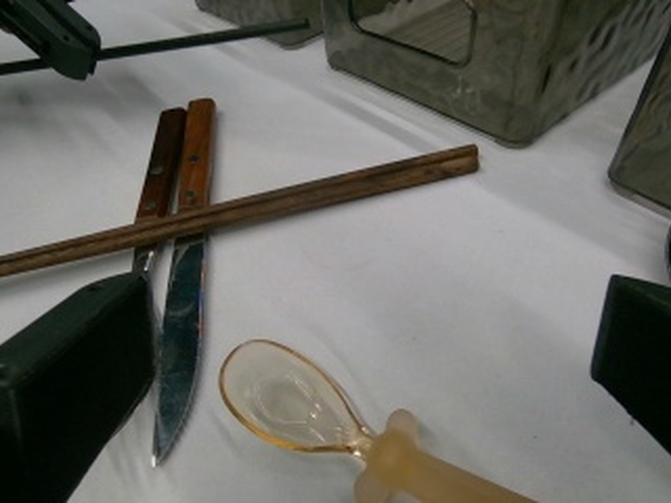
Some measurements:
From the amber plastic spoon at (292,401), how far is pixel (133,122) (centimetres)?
21.7cm.
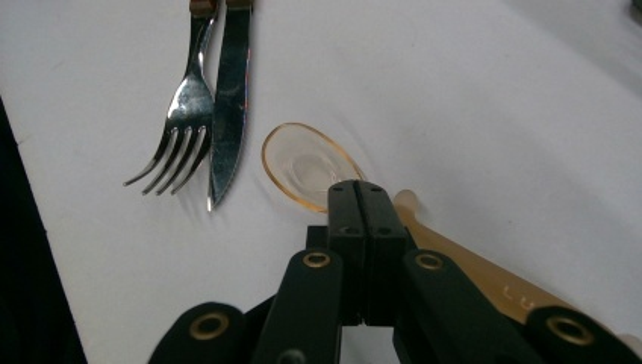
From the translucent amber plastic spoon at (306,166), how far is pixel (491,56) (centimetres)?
9.6cm.
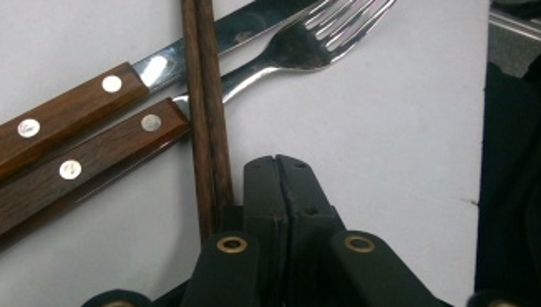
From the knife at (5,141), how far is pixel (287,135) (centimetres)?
8.8cm.
